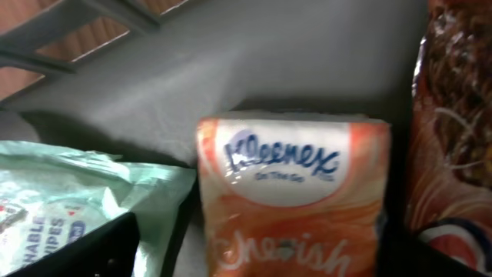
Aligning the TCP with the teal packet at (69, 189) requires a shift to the left.
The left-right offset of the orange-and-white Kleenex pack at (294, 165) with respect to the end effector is 1.4 centimetres to the right.
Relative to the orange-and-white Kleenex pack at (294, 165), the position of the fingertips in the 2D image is lower.
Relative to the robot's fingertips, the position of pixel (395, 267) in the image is lower.
